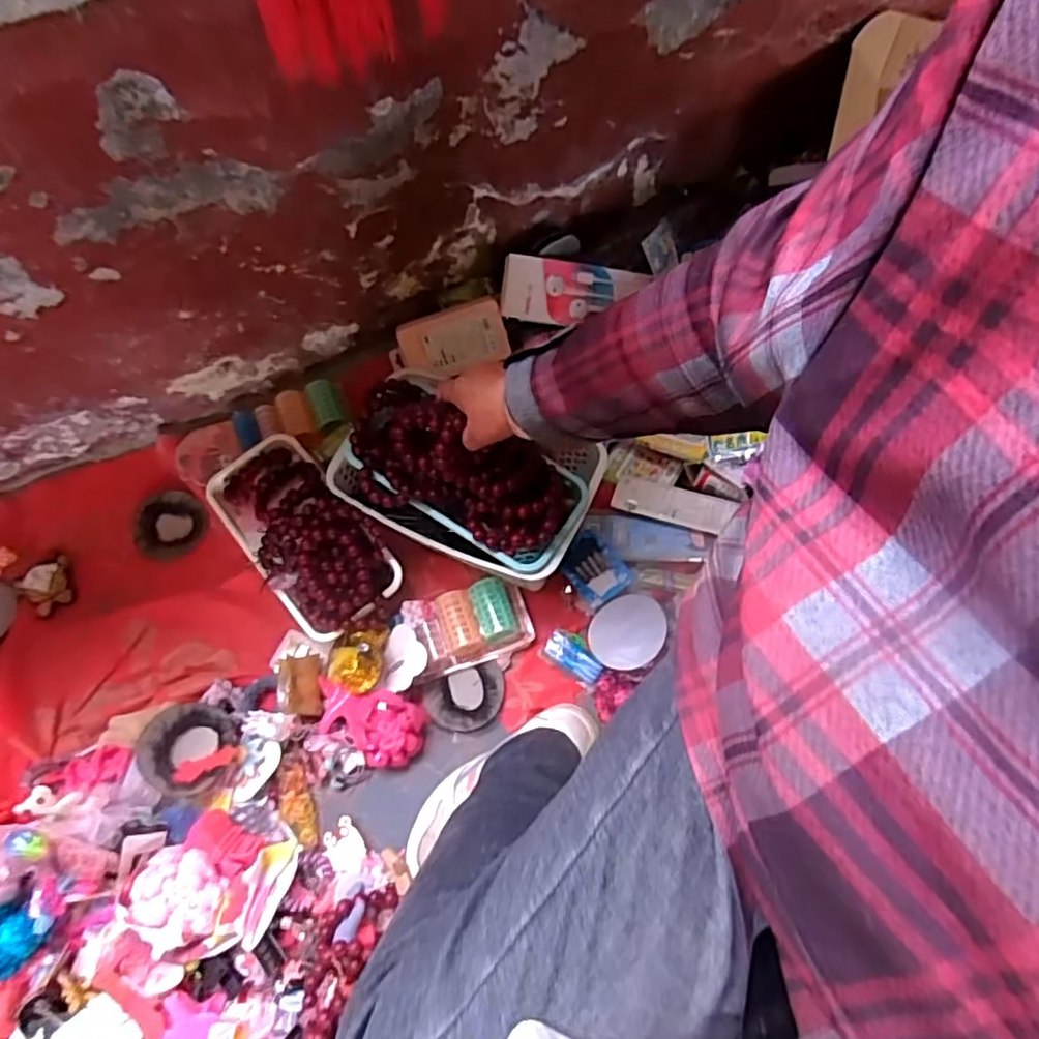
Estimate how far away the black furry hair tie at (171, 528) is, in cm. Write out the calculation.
Opposite edges: (134, 524), (207, 524)
Physical size ≈ 9.6 cm
Apparent size = 207 - 134 = 73 px
Focal length ≈ 650 px
Depth = focal length * physical size / apparent size = 650 * 9.6 / 73 = 85.5 cm
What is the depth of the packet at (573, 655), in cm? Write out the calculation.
Opposite edges: (548, 637), (601, 676)
Physical size ≈ 7.7 cm
Apparent size = sqrt((601 - 548)^2 + (676 - 637)^2) = 66 px
Depth = focal length * physical size / apparent size = 650 * 7.7 / 66 = 75.8 cm
